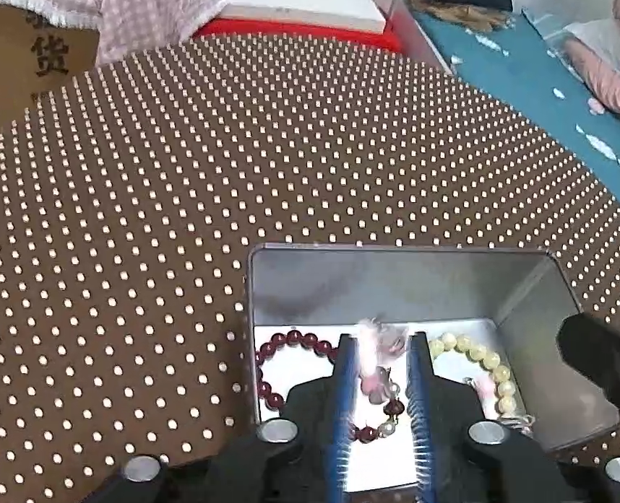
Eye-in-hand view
(1) Estimate the distance that separates pixel (449, 221) and pixel (328, 98). Answer in inches. Number only.
Solution: 6.0
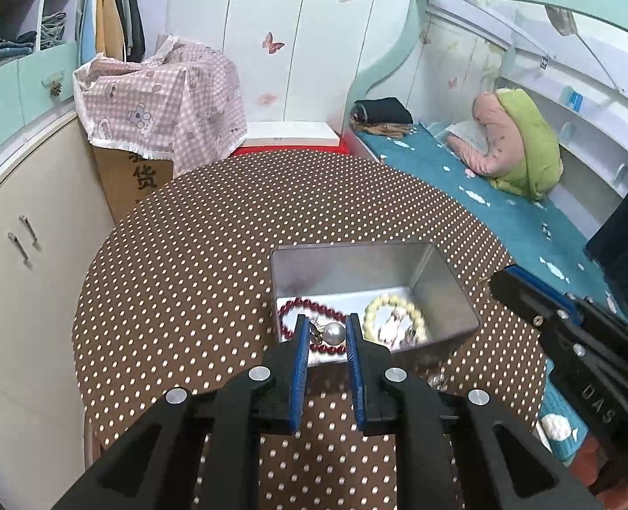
(2) Estimate the distance that separates pixel (272, 36) and pixel (388, 298). Answer in inches. Number only.
Solution: 63.0
